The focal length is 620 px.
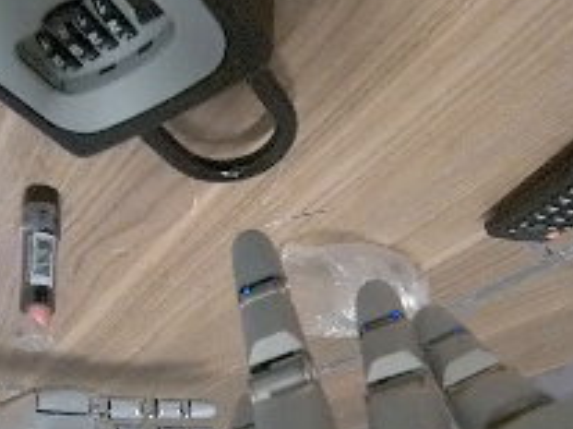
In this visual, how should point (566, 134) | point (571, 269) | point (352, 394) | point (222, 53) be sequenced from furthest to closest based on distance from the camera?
1. point (352, 394)
2. point (571, 269)
3. point (566, 134)
4. point (222, 53)

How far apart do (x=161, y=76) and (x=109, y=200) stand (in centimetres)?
14.0

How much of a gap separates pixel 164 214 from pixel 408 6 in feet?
0.53

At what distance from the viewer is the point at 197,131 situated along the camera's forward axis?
0.29m

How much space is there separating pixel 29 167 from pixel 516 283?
1.158 feet

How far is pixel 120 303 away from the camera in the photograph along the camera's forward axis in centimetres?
43.2

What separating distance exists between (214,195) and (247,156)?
62 mm

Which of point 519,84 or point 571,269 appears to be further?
point 571,269

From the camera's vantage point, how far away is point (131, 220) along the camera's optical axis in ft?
1.13

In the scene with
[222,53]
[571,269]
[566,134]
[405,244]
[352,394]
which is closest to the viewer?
[222,53]

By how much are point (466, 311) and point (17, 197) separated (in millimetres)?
360

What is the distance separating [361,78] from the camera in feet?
0.91

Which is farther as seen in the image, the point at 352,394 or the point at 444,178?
the point at 352,394

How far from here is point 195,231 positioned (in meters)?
0.36

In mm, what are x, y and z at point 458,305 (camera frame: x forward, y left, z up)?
(505, -135, -70)

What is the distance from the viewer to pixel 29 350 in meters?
0.49

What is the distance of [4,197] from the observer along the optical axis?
1.023 ft

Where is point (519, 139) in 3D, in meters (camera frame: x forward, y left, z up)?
(0.330, -0.112, 0.030)

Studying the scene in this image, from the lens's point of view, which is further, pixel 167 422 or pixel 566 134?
pixel 167 422

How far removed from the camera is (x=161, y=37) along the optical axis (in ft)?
0.62

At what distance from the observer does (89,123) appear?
21.3 cm

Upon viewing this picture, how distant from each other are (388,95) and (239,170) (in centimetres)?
7.2

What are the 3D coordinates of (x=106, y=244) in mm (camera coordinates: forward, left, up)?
(365, 109, -17)
